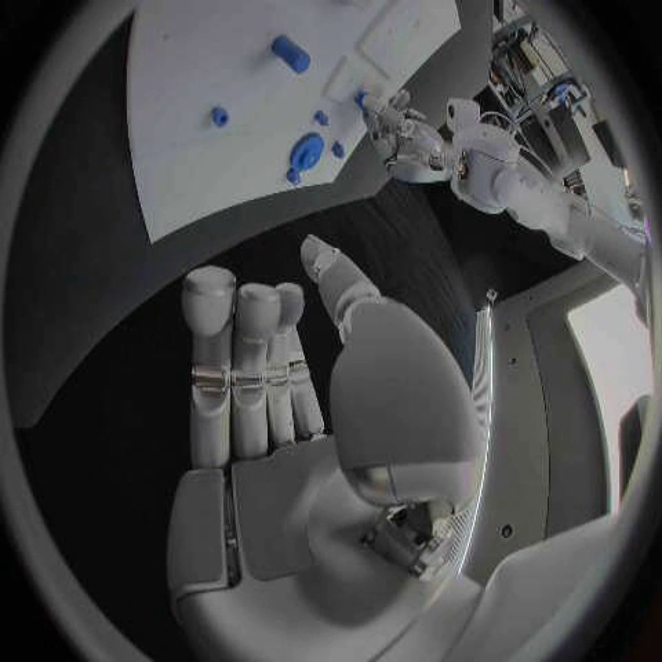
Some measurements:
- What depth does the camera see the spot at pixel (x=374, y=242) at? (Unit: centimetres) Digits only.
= 110.0
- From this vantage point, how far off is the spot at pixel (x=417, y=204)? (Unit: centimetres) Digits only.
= 195.1
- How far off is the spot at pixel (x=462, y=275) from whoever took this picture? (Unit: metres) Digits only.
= 2.329
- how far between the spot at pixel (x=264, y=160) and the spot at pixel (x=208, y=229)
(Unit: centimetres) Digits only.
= 12.1
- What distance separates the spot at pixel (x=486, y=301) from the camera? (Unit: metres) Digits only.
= 2.212
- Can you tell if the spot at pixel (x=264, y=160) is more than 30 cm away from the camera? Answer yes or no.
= No
